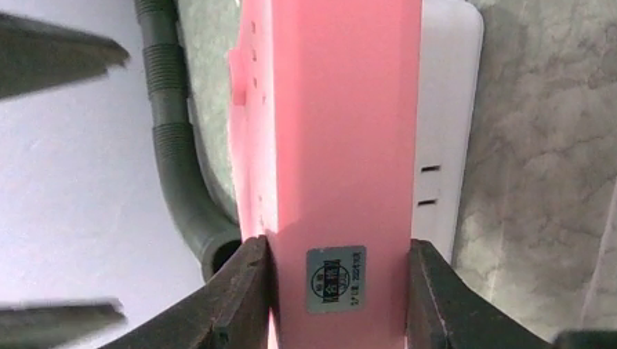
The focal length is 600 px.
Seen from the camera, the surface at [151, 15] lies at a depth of 29 inches.
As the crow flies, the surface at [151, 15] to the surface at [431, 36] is 24 inches.
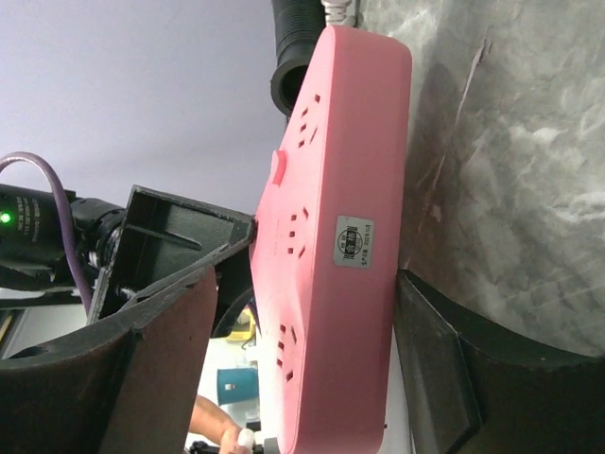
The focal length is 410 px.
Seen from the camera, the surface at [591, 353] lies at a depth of 3 inches.
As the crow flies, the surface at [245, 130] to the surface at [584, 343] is 28 inches.
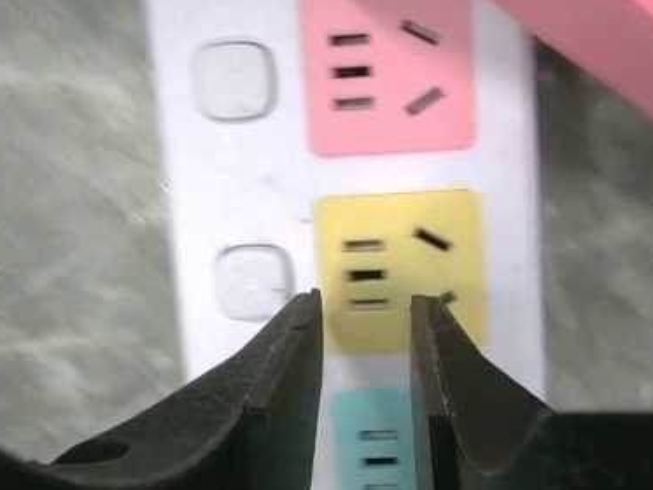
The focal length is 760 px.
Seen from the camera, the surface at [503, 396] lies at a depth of 4 inches.
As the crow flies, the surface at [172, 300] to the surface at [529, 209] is 4 inches.
